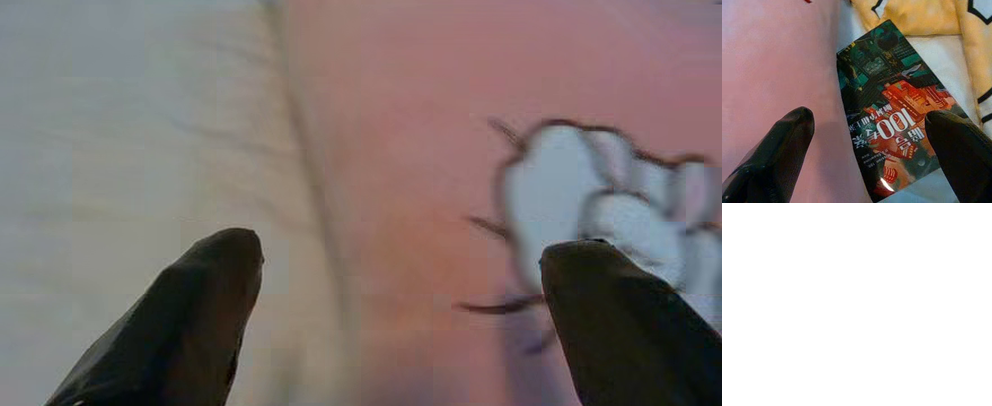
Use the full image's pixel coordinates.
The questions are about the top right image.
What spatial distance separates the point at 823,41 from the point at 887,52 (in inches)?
3.93

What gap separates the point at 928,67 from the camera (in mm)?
218

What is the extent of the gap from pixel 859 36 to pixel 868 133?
0.150 metres

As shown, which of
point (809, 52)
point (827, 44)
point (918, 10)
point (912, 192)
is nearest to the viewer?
point (809, 52)

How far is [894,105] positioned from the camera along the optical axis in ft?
0.699

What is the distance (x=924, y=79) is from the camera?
0.704 feet

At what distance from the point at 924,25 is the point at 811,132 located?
212 millimetres

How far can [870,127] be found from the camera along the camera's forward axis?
0.696 ft

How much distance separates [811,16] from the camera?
0.169 metres

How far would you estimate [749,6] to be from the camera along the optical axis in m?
0.174

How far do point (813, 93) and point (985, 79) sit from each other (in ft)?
0.615

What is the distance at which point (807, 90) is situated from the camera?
5.70 inches

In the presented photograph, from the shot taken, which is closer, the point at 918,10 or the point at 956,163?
the point at 956,163

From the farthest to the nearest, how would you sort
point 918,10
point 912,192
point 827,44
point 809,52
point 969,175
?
1. point 918,10
2. point 912,192
3. point 827,44
4. point 809,52
5. point 969,175

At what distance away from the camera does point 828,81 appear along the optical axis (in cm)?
15.7

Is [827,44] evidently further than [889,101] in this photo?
No

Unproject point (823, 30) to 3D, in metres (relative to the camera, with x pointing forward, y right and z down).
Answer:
(0.178, -0.035, -0.073)

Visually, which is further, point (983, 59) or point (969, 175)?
point (983, 59)

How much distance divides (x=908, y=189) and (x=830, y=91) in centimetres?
14.7

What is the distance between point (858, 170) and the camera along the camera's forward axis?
0.506 ft

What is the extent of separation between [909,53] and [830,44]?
0.110 m

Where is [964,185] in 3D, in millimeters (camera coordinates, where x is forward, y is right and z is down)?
(72, 45, 36)

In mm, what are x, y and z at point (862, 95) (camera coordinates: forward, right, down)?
(227, 8, -7)
